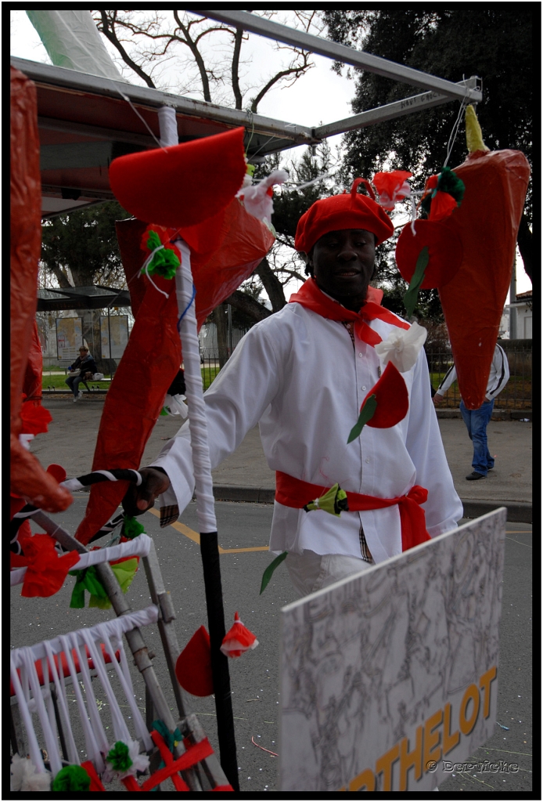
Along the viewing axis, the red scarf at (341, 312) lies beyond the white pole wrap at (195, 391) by 57cm.
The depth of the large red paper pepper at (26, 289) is 168cm.
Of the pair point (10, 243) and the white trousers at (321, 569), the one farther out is the white trousers at (321, 569).
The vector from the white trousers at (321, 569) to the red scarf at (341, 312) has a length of 69cm.
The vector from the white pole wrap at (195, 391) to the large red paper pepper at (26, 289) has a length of 47cm.
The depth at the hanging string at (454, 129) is 220cm.
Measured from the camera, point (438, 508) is 273cm away.
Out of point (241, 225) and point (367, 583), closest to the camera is point (367, 583).
